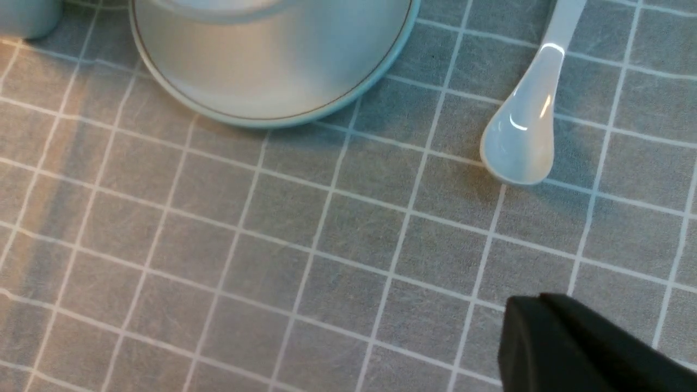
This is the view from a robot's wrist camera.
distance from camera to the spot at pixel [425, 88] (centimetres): 30.3
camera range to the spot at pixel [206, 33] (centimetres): 31.7
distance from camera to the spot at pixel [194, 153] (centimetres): 31.4
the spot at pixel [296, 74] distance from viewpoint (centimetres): 30.4
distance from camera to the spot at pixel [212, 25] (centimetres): 31.6
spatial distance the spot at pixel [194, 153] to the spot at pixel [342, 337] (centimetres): 14.8
